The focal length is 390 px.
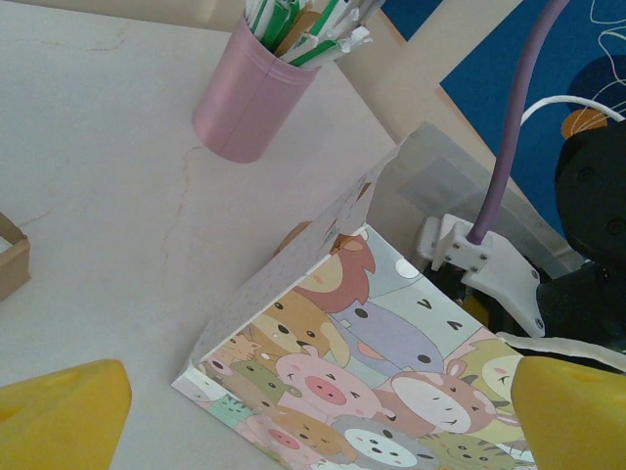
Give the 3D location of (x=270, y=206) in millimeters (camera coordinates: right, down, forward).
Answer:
(-56, -36, 497)

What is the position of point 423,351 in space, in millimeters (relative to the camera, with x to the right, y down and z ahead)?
(50, 53, 175)

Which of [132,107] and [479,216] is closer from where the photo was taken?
[479,216]

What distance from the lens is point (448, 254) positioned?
197mm

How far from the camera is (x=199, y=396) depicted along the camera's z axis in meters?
0.310

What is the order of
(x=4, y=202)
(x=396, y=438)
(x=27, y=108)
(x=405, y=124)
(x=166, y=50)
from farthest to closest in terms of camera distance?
(x=405, y=124) → (x=166, y=50) → (x=27, y=108) → (x=4, y=202) → (x=396, y=438)

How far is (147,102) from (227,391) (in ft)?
1.196

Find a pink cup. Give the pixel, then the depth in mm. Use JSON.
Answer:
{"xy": [245, 98], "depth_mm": 429}

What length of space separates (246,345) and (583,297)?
0.619 ft

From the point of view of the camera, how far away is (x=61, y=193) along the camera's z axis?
354mm

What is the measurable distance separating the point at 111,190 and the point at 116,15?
321 mm

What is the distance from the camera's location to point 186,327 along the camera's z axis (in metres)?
0.355

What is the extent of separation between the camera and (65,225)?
1.120ft

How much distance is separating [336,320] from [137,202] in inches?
11.46

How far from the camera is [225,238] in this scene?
1.417 ft

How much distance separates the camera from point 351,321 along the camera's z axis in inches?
7.28

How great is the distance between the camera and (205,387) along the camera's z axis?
11.59 inches

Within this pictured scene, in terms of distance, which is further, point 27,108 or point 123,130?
point 123,130
